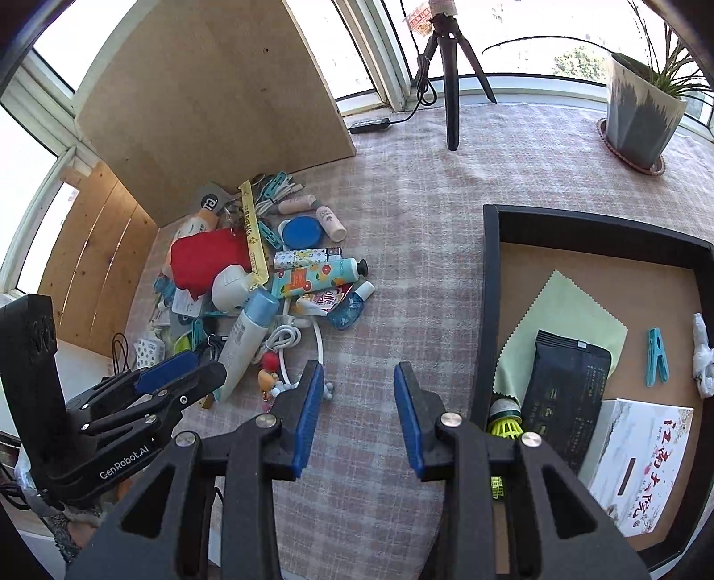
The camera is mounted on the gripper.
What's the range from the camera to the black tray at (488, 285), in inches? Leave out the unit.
7.6

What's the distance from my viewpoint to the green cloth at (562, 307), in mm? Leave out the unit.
200

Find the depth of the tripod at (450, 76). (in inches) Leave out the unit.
9.6

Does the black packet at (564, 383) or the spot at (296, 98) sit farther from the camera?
spot at (296, 98)

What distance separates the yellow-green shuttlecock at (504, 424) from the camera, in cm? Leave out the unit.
16.6

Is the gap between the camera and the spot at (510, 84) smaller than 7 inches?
No.

